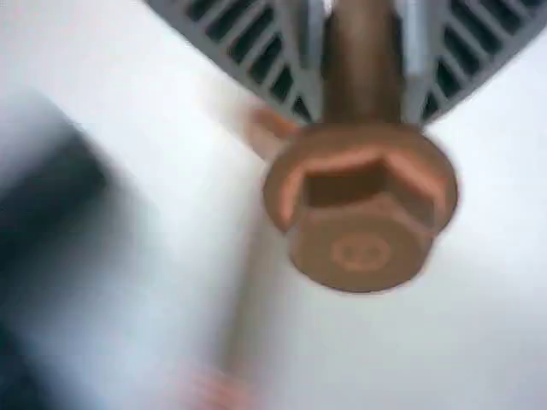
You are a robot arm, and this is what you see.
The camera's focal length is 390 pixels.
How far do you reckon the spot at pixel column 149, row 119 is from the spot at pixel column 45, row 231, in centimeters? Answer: 7.9
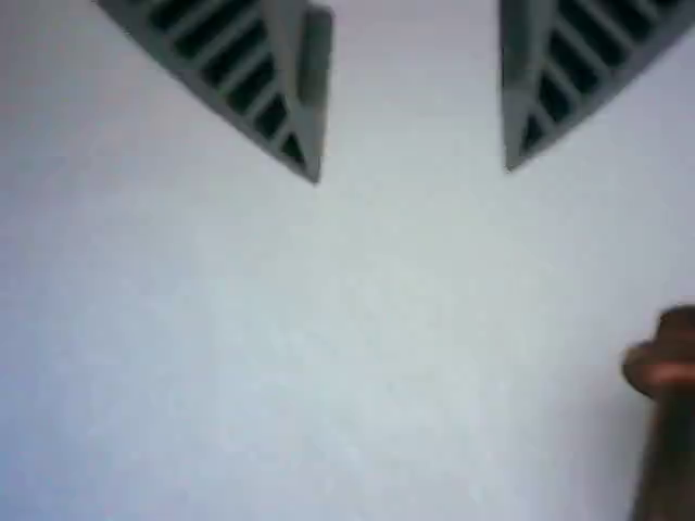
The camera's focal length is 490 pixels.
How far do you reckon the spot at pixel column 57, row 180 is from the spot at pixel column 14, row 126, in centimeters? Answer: 2.1
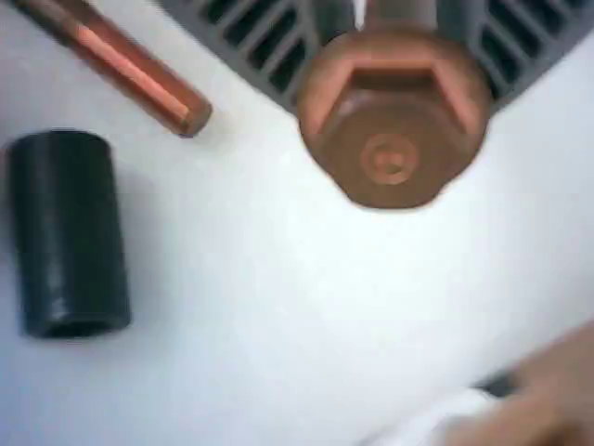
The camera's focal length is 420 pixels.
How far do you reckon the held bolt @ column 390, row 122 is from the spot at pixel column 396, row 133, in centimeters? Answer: 0.2
